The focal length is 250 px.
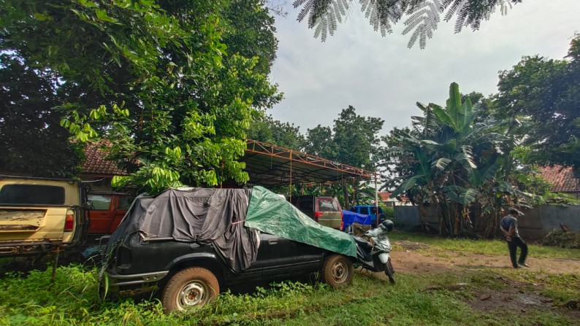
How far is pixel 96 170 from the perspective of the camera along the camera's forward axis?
12.0m

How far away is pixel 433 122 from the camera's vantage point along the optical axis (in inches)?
546

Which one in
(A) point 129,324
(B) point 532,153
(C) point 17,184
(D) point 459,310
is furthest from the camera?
(B) point 532,153

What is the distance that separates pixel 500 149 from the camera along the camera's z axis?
12.1m

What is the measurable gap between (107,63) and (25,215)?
3368 mm

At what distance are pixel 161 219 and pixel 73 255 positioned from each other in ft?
14.2

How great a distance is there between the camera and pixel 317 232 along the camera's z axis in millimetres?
4734

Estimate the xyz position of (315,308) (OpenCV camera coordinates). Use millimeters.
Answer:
(396, 2229, 3867)

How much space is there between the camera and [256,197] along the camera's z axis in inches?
180

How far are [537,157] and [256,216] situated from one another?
38.9 ft

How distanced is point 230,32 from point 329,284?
873 centimetres

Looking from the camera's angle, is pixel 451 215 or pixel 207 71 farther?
pixel 451 215

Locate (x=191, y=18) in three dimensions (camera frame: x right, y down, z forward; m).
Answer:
(-2.68, -3.92, 6.87)

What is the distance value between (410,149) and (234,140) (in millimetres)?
11219

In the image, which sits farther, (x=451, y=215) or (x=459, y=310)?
(x=451, y=215)

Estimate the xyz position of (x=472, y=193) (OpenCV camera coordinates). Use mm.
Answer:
(8257, 1390, 11484)

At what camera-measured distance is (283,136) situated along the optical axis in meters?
25.6

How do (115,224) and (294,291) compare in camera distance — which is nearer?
(294,291)

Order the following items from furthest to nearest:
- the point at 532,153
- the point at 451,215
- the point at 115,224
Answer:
the point at 451,215 → the point at 532,153 → the point at 115,224

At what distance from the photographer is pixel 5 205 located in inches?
171

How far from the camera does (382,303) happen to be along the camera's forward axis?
161 inches

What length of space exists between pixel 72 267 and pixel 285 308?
4552 mm

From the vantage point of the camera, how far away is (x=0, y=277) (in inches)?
195
